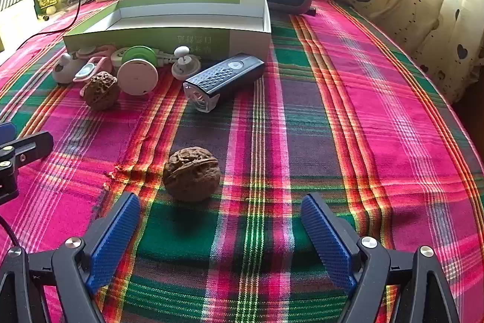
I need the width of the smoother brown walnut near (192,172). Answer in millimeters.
roughly 29 mm
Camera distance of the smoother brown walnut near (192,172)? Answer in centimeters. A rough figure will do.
11 cm or so.
